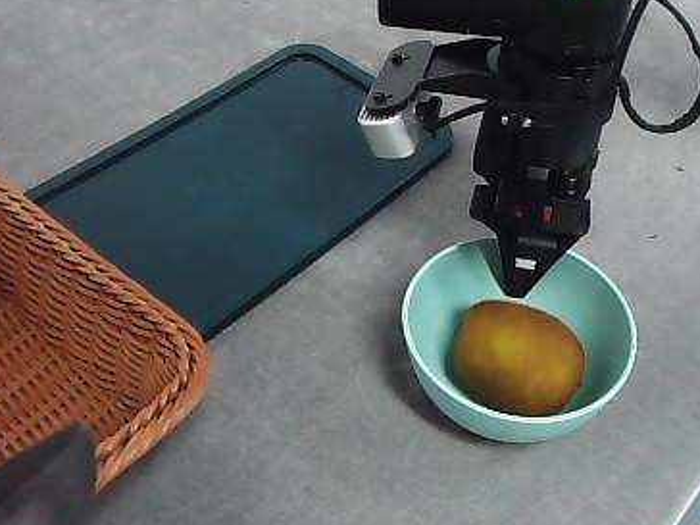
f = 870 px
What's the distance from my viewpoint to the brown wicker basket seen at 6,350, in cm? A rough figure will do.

~48 cm.

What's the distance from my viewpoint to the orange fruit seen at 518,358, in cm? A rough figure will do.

~44 cm.

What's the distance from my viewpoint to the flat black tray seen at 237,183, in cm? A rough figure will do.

~58 cm.

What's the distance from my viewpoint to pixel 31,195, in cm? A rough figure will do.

~57 cm.

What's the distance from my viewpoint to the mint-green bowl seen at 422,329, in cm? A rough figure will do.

~47 cm.

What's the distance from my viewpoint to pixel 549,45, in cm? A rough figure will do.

~37 cm.

